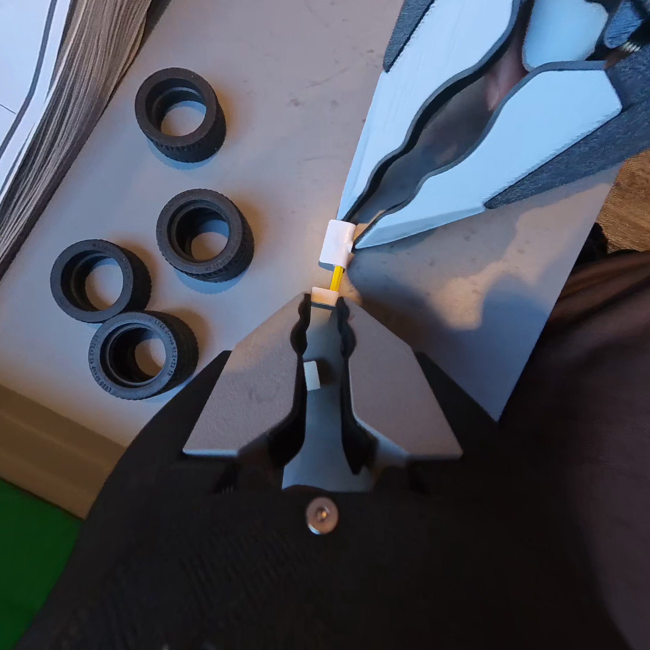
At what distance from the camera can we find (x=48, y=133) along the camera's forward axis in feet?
0.449

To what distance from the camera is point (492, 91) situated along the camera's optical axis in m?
0.114

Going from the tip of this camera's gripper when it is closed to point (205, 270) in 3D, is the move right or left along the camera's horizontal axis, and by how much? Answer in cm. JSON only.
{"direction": "left", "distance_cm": 5.7}

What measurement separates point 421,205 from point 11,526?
0.237m

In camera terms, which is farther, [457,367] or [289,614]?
[457,367]

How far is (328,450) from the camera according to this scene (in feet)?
0.503

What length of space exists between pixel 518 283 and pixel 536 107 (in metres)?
0.094

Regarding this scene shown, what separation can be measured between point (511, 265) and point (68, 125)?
0.825 feet

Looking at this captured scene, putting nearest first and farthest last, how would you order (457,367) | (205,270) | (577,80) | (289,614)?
1. (289,614)
2. (577,80)
3. (205,270)
4. (457,367)

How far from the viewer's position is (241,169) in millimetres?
155

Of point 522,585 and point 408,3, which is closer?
point 522,585

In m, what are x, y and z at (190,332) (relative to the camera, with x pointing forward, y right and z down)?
(0.148, -0.073, 0.004)

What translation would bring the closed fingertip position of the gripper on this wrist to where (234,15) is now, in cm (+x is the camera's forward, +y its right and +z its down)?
(0.4, -5.1, -16.2)

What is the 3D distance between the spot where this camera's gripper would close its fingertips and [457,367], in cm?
8.6

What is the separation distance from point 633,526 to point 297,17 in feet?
1.030

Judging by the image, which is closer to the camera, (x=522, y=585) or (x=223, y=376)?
(x=522, y=585)

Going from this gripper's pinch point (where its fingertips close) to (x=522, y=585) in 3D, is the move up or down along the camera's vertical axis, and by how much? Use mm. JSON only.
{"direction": "down", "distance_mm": 55}

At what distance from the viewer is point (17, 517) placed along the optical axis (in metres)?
0.130

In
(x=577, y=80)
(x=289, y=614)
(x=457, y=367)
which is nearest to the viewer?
(x=289, y=614)

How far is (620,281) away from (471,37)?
173 mm

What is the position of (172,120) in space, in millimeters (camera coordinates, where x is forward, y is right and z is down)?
(154, -86, -115)

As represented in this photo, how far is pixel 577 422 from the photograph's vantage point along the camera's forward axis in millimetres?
154

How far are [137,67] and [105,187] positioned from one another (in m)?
0.071

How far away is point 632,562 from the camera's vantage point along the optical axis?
0.402 ft

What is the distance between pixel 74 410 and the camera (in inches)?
5.87

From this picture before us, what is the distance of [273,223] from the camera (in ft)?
0.509

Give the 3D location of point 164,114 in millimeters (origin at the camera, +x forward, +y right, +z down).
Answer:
(154, -90, -118)
